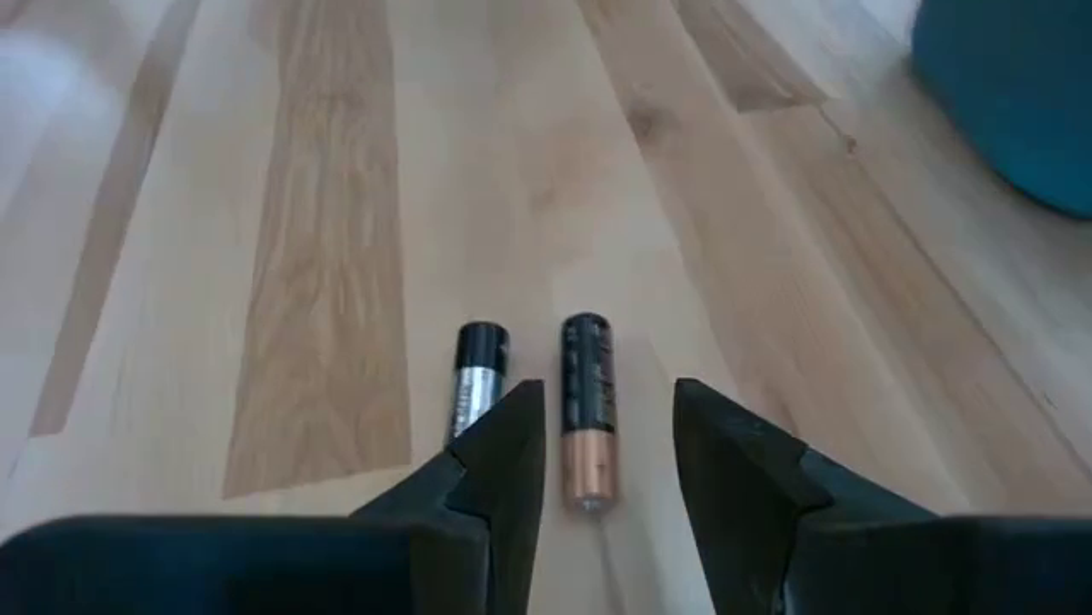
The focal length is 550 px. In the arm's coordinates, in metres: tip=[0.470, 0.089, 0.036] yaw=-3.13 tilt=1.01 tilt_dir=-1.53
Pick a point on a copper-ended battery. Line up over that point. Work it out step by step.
Copper-ended battery: at (586, 407)
Spot straight below the gripper: (601, 457)
Error right in the image ≈ -0.003 m
Error up in the image ≈ 0.013 m
Image right, in the arm's axes = (cos(yaw), sin(yaw)) = (cos(-3.13), sin(-3.13)) = (-1.000, -0.012)
Image up, in the arm's axes = (-sin(yaw), cos(yaw)) = (0.012, -1.000)
Move = error right * image right + error up * image up = -0.003 * (-1.000, -0.012) + 0.013 * (0.012, -1.000) = (0.003, -0.013) m
Target = tip + move = (0.470, 0.089) + (0.003, -0.013) = (0.473, 0.076) m
Distance to move = sqrt(0.003^2 + (-0.013)^2) = 0.013 m
Lined up already (within 0.02 m)? 0.013 < 0.02, so yes
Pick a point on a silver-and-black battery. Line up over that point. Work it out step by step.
Silver-and-black battery: at (475, 380)
Spot straight below the gripper: (601, 457)
Error right in the image ≈ -0.031 m
Error up in the image ≈ 0.019 m
Image right, in the arm's axes = (cos(yaw), sin(yaw)) = (cos(-3.13), sin(-3.13)) = (-1.000, -0.012)
Image up, in the arm's axes = (-sin(yaw), cos(yaw)) = (0.012, -1.000)
Move = error right * image right + error up * image up = -0.031 * (-1.000, -0.012) + 0.019 * (0.012, -1.000) = (0.031, -0.019) m
Target = tip + move = (0.470, 0.089) + (0.031, -0.019) = (0.501, 0.070) m
Distance to move = sqrt(0.031^2 + (-0.019)^2) = 0.036 m
Lined up already (within 0.02 m)? 0.036 >= 0.02, so no
